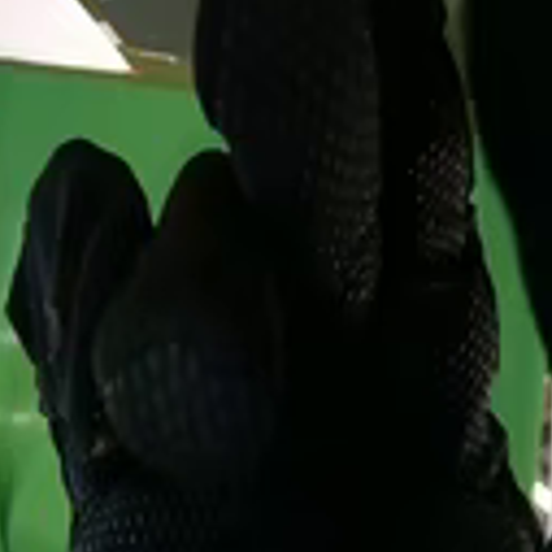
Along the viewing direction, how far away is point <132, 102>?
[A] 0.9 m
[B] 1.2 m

B

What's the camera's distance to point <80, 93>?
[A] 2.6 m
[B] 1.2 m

B

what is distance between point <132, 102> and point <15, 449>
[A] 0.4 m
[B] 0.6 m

B

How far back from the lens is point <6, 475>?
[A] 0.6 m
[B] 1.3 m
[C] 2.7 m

B

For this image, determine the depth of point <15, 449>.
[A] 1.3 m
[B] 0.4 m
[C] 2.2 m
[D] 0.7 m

A

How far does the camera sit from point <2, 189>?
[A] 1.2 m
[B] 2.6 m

A

